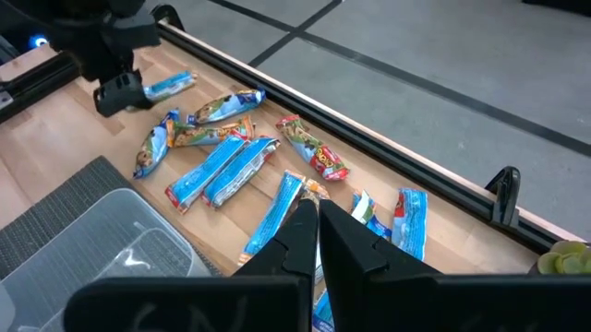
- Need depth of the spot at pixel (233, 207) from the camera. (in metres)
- 0.386 metres.
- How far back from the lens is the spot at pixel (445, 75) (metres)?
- 1.694 metres.
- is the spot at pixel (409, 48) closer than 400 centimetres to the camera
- Yes.
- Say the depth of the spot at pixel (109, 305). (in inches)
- 1.3 inches.
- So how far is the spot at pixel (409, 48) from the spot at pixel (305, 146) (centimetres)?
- 176.4 centimetres.
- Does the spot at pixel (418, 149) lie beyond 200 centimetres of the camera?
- No.
